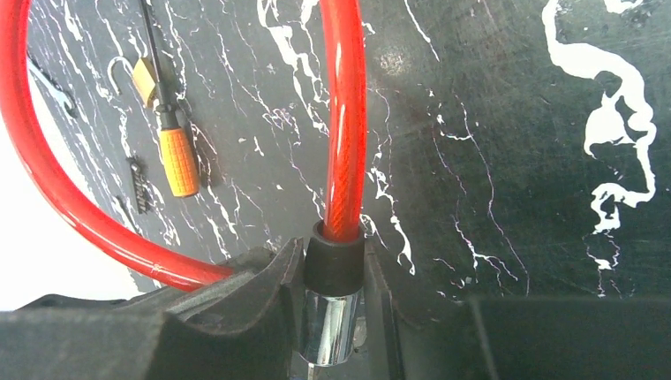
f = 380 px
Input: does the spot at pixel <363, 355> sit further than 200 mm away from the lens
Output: Yes
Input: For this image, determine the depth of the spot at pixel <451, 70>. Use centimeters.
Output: 17.7 cm or so.
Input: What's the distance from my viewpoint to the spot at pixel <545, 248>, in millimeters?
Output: It's about 177 mm away.
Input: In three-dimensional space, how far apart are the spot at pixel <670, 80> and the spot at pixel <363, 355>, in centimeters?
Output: The distance is about 26.1 cm.
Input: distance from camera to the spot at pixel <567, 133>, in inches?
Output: Looks like 6.1 in.
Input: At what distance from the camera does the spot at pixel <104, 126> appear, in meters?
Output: 0.495 m.
